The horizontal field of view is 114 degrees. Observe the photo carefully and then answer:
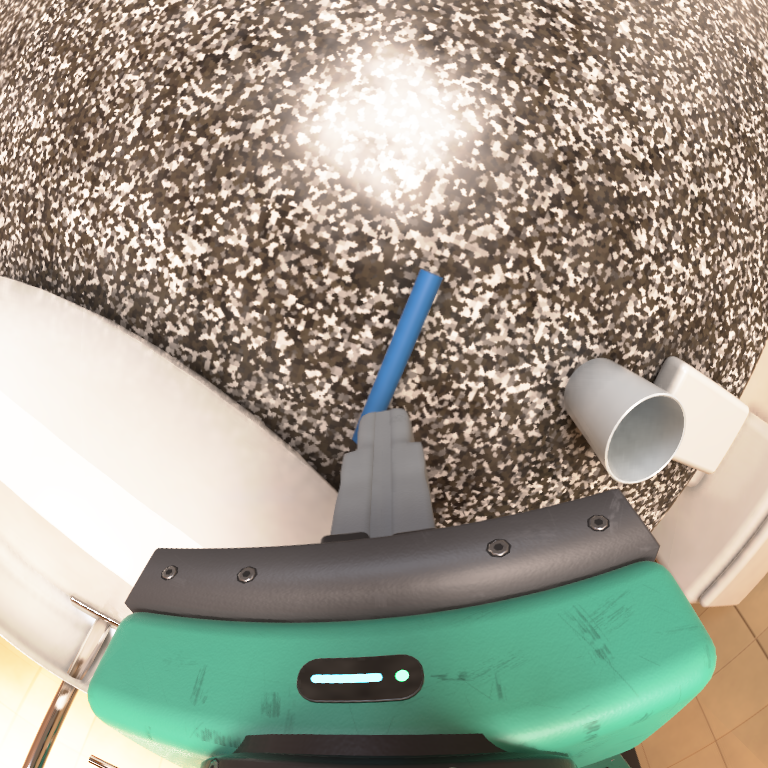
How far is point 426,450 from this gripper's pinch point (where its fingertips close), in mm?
140

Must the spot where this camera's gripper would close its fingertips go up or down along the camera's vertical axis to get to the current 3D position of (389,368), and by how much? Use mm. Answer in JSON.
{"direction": "up", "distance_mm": 30}

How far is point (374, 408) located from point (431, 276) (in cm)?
9.7

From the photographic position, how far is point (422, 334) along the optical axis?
26.1 cm

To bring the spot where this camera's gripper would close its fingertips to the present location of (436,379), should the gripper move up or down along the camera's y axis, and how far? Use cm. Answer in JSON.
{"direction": "up", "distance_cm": 2.3}

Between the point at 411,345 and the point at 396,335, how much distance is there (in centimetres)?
1.2

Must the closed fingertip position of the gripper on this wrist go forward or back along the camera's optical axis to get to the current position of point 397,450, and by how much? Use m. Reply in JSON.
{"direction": "back", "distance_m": 0.036}

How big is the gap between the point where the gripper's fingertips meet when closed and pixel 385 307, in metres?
0.115

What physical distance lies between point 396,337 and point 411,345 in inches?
0.44

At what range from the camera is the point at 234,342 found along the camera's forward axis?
264 millimetres

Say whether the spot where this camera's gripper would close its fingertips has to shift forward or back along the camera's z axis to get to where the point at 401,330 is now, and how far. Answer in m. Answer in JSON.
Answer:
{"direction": "forward", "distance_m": 0.083}

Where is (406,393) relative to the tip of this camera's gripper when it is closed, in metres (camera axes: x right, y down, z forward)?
(0.015, -0.013, 0.114)

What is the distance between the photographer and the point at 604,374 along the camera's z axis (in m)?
0.236

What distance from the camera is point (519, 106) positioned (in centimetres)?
19.9

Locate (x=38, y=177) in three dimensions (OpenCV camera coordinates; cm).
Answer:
(-29.8, -17.8, 20.4)

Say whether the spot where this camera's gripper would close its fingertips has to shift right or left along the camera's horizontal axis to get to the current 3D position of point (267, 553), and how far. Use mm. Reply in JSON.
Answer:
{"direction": "left", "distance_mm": 26}

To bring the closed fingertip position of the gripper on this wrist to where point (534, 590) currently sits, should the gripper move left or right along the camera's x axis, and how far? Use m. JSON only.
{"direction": "right", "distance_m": 0.024}

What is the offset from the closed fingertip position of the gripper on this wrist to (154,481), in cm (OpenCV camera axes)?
(-12.0, 3.1, 0.8)

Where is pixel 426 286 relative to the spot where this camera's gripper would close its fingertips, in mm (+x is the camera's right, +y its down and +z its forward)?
(25, -80, 70)

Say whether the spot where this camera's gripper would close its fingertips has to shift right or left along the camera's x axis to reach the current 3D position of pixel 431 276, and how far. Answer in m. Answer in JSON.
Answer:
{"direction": "right", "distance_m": 0.028}
